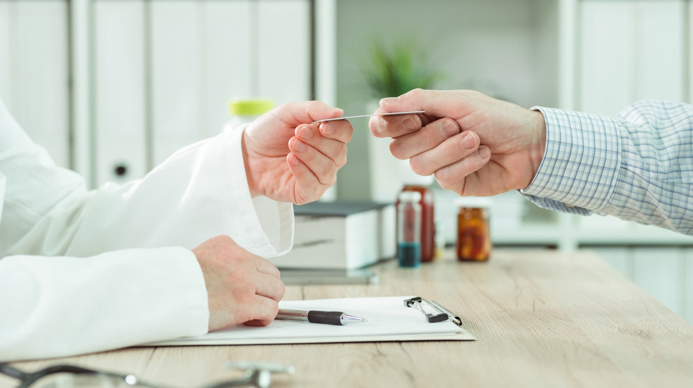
Q1. Based on this photo, what's the distance between the shirt cuff at [576, 162] and the amber pill bottle with pills at [473, 229]?
A1. roughly 26.4 cm

Q2. Would you say pixel [501, 132] or the amber pill bottle with pills at [473, 229] is farther from the camera?
A2. the amber pill bottle with pills at [473, 229]

Q3. How far off is the ballpoint pen from whoever took this picture?
A3. roughly 68.0 cm

